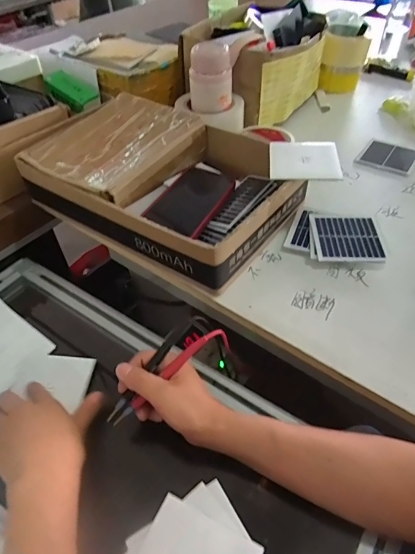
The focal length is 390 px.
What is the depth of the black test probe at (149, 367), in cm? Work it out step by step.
Endpoints: (172, 329), (115, 425)
Actual size ≈ 11.2 cm
Size in the image = √((172 - 115)² + (425 - 329)²) = 112 px
Depth = focal length · actual size / size in the image = 390 · 11.2 / 112 = 39.0 cm
